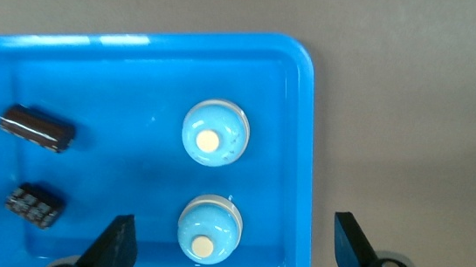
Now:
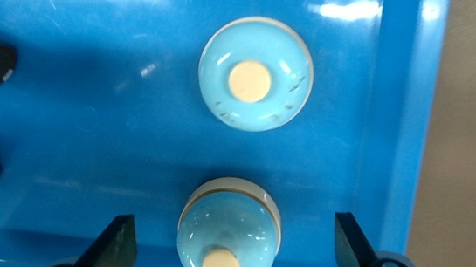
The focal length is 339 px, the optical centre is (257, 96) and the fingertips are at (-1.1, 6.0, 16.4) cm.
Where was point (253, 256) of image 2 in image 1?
[222, 241]
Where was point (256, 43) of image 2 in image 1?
[210, 118]
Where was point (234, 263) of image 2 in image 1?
[210, 244]
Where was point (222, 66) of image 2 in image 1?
[193, 133]
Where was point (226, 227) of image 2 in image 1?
[205, 224]
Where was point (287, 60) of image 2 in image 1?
[229, 126]
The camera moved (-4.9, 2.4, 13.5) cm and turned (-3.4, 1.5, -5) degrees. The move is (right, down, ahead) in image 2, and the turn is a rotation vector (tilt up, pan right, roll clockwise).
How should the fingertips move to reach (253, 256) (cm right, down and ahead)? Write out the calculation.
Match in image 1: (222, 241)
Lens distortion: small
With the camera's turn undone = (222, 241) rotated by (3.4, -1.5, 5) degrees = (203, 214)
Shift in x = 203 - 253 = -50 px
Pixels from centre = 203 - 257 = -54 px
Depth = (focal length * move right - pixels from centre * move ahead) / shift = (339 * (-4.9) - (-54) * 13.5) / (-50) = (-1661.1 - (-729)) / (-50) = -932.1 / (-50) = 18.6 cm
Right of the camera = (x - centre x) * depth / focal length = (253 - 257) * 18.6 / 339 = -0.2 cm
Down from the camera = (y - centre y) * depth / focal length = (256 - 96) * 18.6 / 339 = 8.8 cm
From the fingertips = (right, down, depth) - fingertips = (-0.2, 8.8, 18.6) - (-1.1, 6.0, 16.4) = (0.9, 2.8, 2.2) cm
Is that point where the fingertips would close? no
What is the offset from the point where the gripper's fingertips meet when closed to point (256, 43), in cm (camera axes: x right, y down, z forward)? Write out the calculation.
Match in image 1: (210, 118)
Lens distortion: small
With the camera's turn undone = (210, 118) rotated by (3.4, -1.5, 5) degrees = (200, 93)
Shift in x = 200 - 256 = -56 px
Pixels from centre = 200 - 257 = -57 px
Depth = (focal length * move right - pixels from centre * move ahead) / shift = (339 * (-4.9) - (-57) * 13.5) / (-56) = (-1661.1 - (-769.5)) / (-56) = -891.6 / (-56) = 15.9 cm
Right of the camera = (x - centre x) * depth / focal length = (256 - 257) * 15.9 / 339 = 0.0 cm
Down from the camera = (y - centre y) * depth / focal length = (43 - 96) * 15.9 / 339 = -2.5 cm
From the fingertips = (right, down, depth) - fingertips = (0.0, -2.5, 15.9) - (-1.1, 6.0, 16.4) = (1.1, -8.5, -0.5) cm
Is that point where the fingertips would close? no
